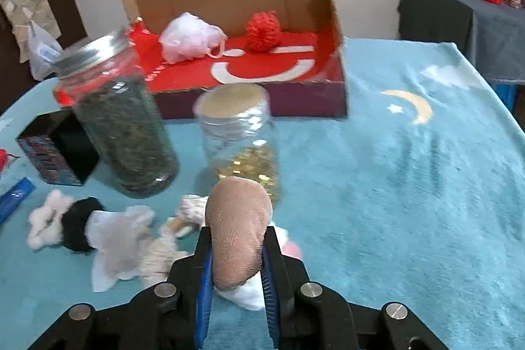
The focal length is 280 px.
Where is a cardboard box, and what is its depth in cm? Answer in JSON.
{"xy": [309, 92], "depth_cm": 22.7}
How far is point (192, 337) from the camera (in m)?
0.064
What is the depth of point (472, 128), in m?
0.196
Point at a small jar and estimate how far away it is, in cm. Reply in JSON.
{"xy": [233, 115], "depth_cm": 13.9}
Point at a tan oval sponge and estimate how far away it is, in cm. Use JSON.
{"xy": [238, 211], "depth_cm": 11.4}
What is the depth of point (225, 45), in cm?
44.2
